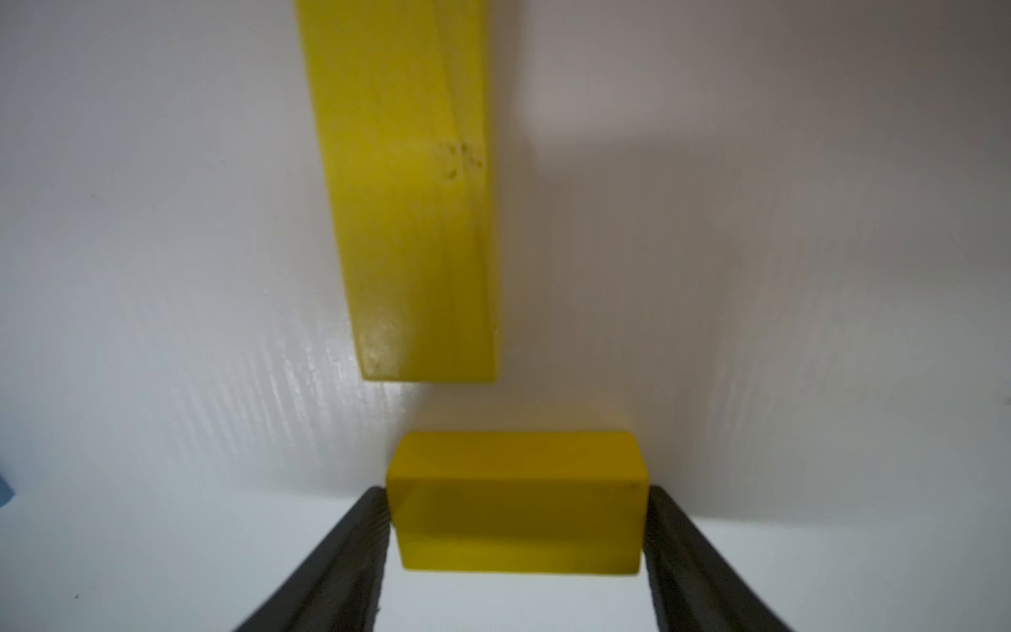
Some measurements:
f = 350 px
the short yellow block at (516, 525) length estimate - 60 mm
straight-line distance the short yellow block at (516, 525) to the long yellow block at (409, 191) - 73 mm
